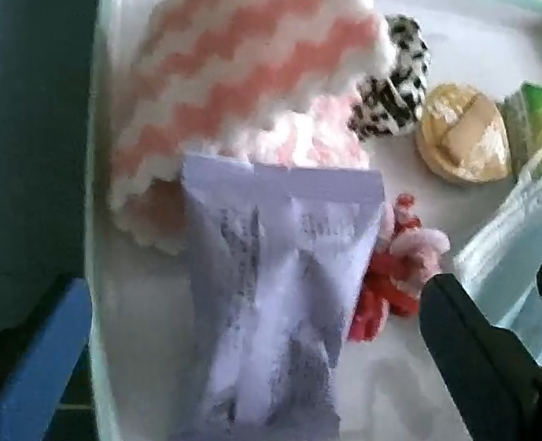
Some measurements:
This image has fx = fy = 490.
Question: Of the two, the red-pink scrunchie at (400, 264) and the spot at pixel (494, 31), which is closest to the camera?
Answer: red-pink scrunchie at (400, 264)

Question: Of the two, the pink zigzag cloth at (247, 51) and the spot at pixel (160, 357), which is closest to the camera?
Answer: pink zigzag cloth at (247, 51)

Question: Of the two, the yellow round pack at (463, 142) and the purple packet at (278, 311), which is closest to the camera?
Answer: purple packet

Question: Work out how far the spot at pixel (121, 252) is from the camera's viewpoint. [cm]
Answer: 16.8

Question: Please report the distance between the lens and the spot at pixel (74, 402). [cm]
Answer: 15.0

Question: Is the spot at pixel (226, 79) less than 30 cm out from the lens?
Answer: yes

